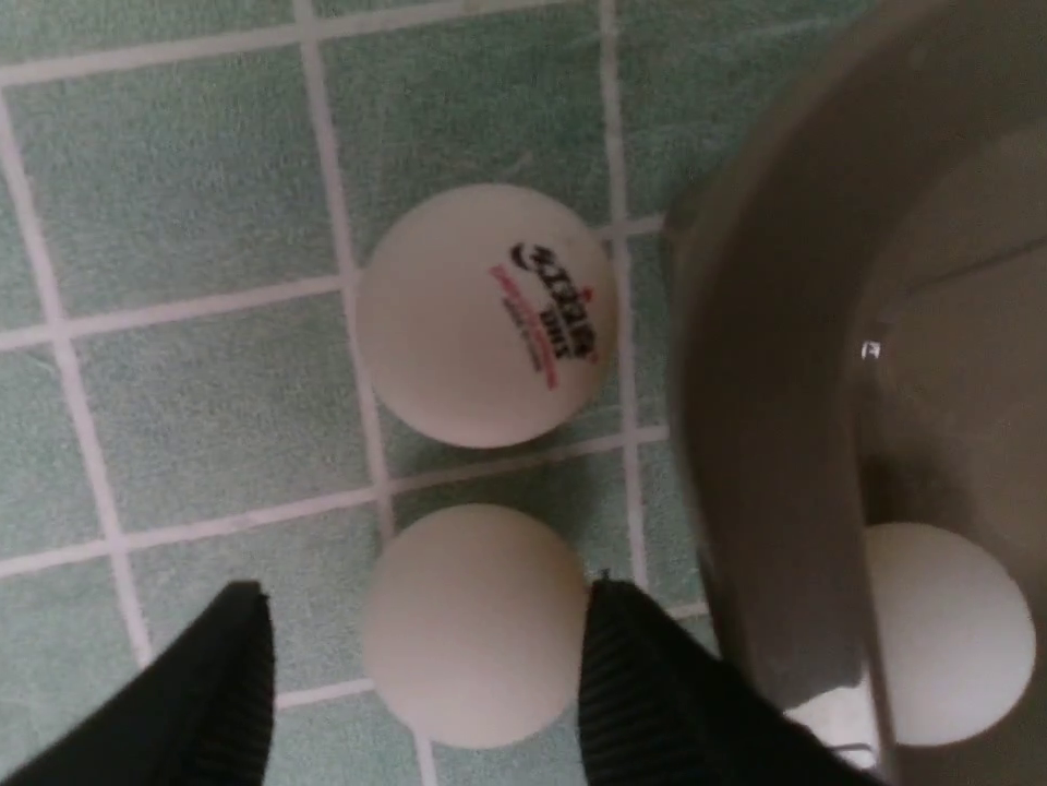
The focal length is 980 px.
Let me know whether the printed ball at (488, 316) exceeds 9 cm in width. True or false?
Answer:
False.
Find the distance between the printed ball at (488, 316) and the camera. Use centimeters.
Answer:
13.1 cm.
The printed ball at (488, 316) and the plain ball at (473, 623): distance (centimeters)?
Answer:
4.9 cm.
